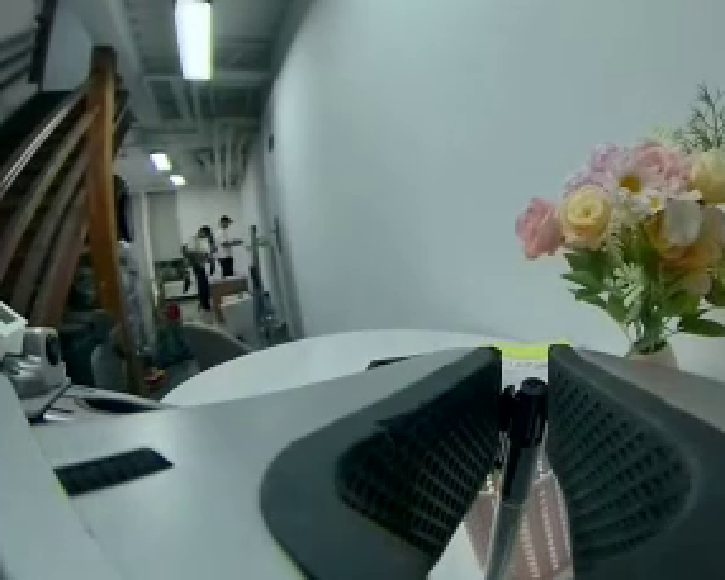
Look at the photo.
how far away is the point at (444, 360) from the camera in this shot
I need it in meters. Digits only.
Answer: 0.108
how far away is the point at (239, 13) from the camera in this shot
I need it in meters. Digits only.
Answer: 2.574
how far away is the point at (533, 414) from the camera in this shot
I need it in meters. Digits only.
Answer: 0.110
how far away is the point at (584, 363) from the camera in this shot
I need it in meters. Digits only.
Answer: 0.095
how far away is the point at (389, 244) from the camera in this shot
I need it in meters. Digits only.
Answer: 1.253
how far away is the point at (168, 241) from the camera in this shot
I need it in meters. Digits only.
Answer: 5.052
